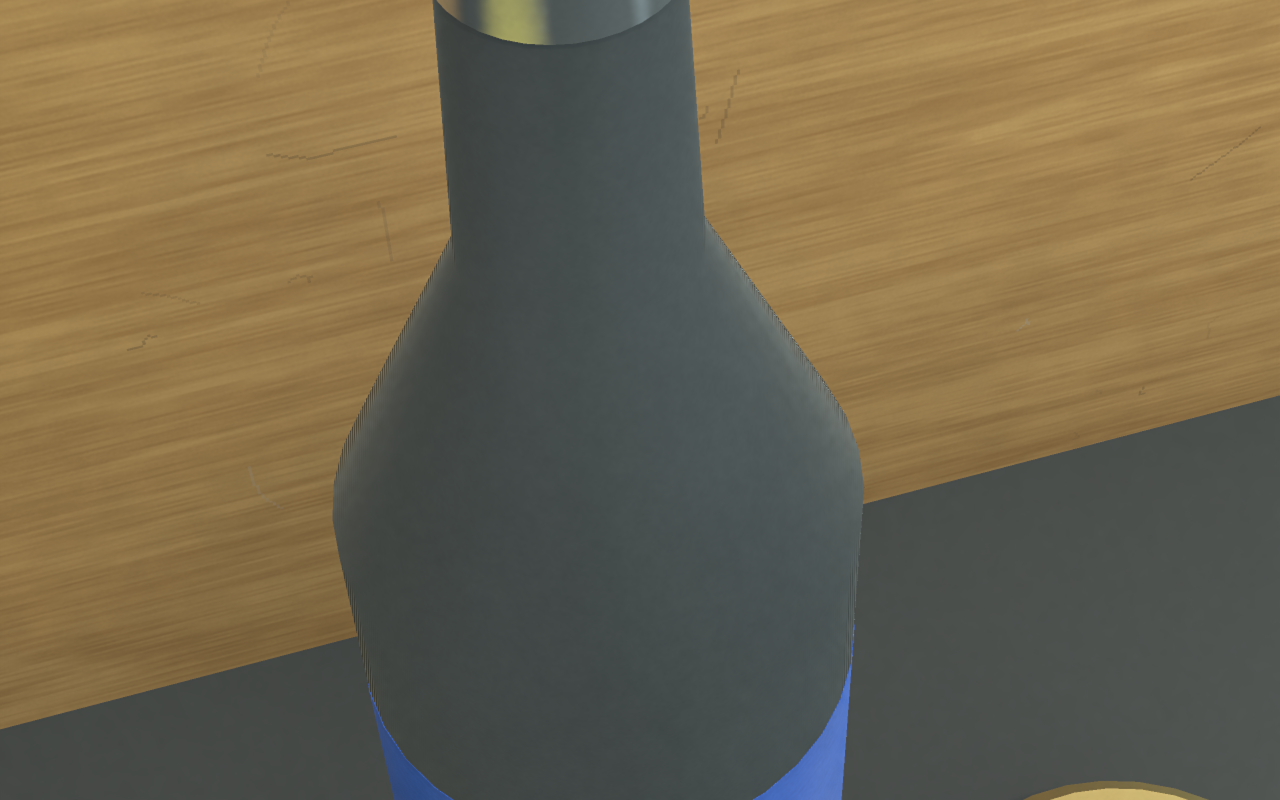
what is distance of the surface at (701, 212) to the camera
[centimetres] Answer in JSON. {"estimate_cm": 28.4}
Depth reading at the surface at (547, 155), in centimetres? Answer in JSON. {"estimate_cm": 25.9}
Check whether the distance from the camera to the surface at (1080, 790) is below 20 centimeters. Answer in JSON. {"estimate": false}
Distance, the surface at (803, 330) to the surface at (547, 155), in centimetres? Answer in JSON. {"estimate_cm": 24.6}
Estimate depth: the surface at (499, 561). [centimetres] Answer in JSON. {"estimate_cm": 29.9}
Camera distance of the surface at (803, 330), in centimetres? Answer in JSON. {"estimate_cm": 50.0}
If you measured from the camera, would the surface at (852, 613) or the surface at (1101, 394) be closer? Answer in JSON. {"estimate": "surface at (852, 613)"}
